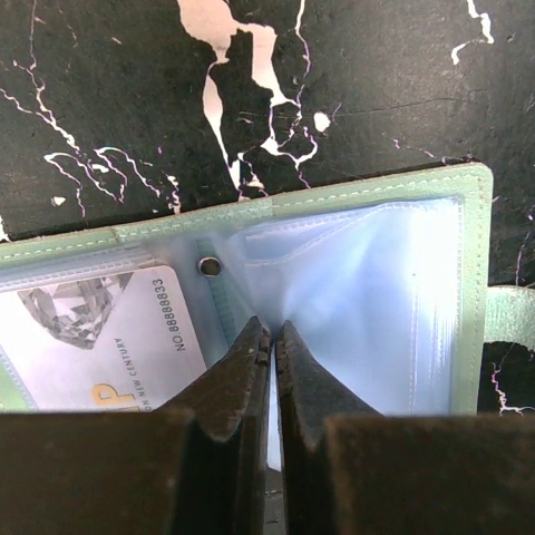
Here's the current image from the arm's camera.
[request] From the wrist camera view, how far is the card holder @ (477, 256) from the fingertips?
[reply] approximately 64 mm
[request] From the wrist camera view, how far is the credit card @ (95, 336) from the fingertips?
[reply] approximately 54 mm
